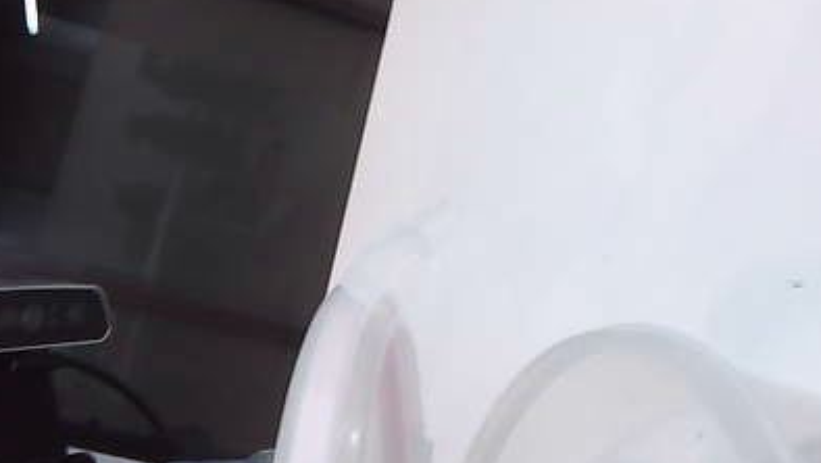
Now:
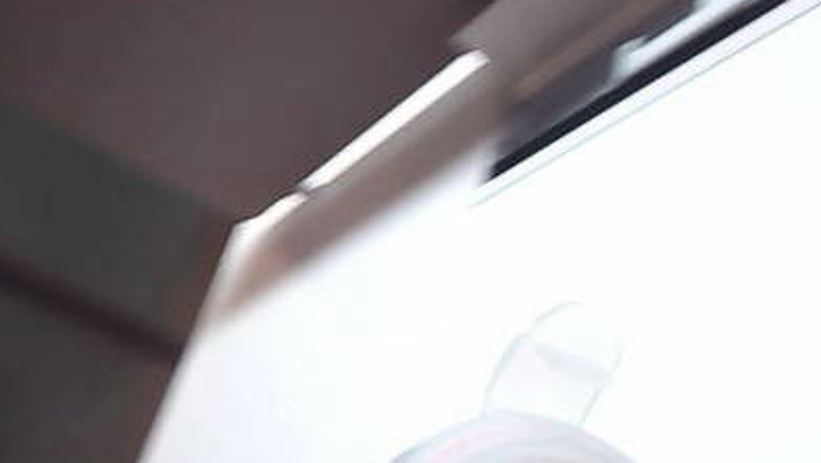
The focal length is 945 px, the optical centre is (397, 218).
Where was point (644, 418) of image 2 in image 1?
out of view
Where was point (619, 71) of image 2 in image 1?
out of view
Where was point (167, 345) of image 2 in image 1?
hidden
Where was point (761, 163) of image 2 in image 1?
out of view
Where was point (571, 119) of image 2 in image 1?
out of view
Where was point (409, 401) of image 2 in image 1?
out of view
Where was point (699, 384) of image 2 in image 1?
out of view
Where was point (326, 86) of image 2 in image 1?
out of view
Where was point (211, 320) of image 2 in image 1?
out of view
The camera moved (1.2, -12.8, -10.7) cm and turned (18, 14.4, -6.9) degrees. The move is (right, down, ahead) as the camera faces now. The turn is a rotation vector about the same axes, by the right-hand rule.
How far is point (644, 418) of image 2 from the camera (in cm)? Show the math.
Match in image 1: out of view, so can't triangulate
Depth: about 39.5 cm
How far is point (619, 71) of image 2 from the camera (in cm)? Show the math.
Match in image 1: out of view, so can't triangulate
Depth: about 55.4 cm
